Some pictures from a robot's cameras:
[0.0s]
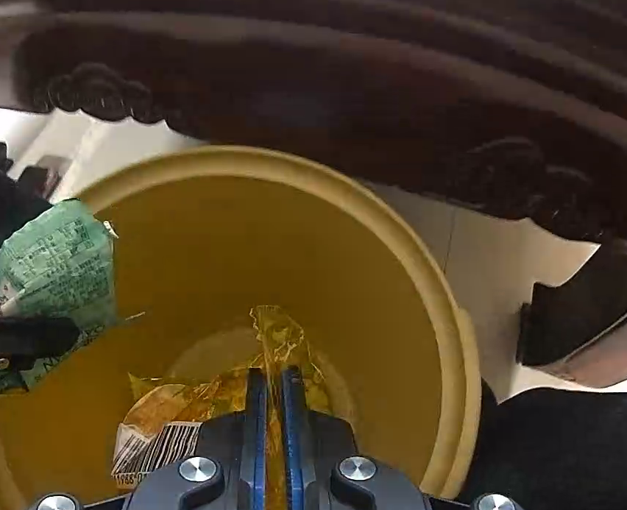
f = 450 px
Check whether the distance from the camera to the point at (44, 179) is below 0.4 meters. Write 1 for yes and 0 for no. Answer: 0
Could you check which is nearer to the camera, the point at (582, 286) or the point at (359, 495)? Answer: The point at (359, 495).
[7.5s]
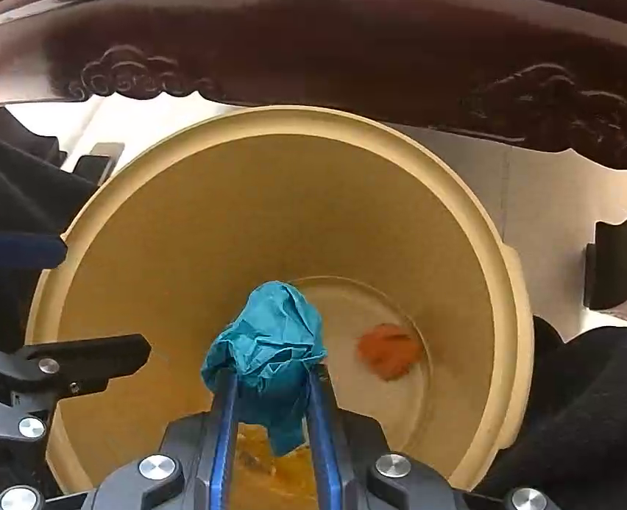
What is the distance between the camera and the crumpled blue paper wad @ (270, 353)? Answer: 0.118 meters.
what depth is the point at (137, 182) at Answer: 0.283 meters.
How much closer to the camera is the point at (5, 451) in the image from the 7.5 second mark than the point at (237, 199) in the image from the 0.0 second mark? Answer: 0.205 meters.
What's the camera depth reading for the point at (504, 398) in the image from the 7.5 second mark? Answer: 0.187 meters.
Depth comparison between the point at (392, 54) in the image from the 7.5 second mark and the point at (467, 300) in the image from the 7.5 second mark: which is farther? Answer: The point at (467, 300) in the image from the 7.5 second mark.
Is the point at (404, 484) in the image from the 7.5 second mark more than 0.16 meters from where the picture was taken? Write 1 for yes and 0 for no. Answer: 0
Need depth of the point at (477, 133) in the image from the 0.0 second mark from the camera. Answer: 0.224 meters.
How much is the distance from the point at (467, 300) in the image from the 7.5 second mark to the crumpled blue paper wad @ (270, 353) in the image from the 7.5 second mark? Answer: 0.174 meters.
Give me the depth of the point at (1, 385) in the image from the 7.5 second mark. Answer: 0.105 meters.
